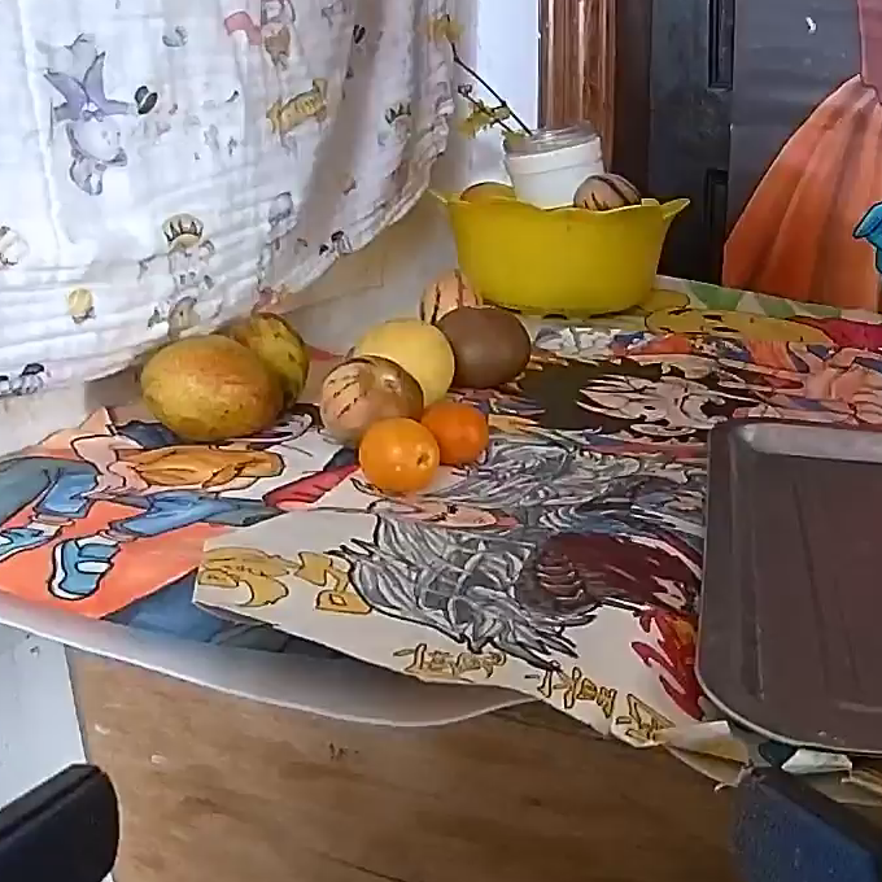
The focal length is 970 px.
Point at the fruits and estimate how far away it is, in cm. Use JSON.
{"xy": [340, 394], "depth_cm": 44.8}
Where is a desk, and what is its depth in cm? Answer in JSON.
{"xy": [366, 848], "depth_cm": 45.6}
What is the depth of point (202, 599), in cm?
28.0
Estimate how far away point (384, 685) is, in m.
0.264
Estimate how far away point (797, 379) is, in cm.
61.1
